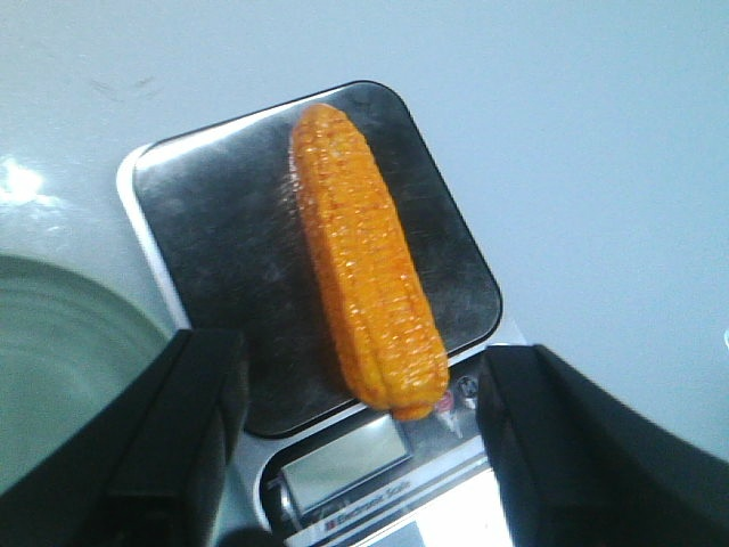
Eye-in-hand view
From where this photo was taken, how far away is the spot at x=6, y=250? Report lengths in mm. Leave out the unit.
234
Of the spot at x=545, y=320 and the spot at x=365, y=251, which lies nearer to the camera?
spot at x=365, y=251
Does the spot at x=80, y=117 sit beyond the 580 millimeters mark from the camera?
No
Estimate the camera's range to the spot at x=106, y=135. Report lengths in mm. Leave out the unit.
284
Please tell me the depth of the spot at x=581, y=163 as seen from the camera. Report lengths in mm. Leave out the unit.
338
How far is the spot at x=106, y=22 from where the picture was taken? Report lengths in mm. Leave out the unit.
299
